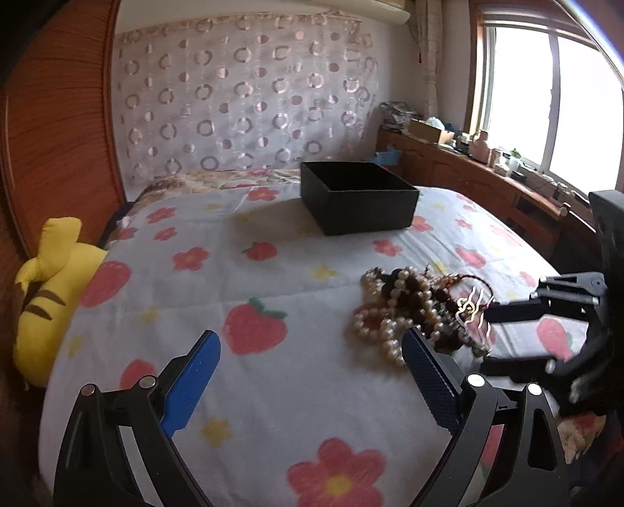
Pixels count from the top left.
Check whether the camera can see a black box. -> Yes.
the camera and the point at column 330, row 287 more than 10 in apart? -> No.
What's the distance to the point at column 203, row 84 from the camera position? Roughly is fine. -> 53 in.
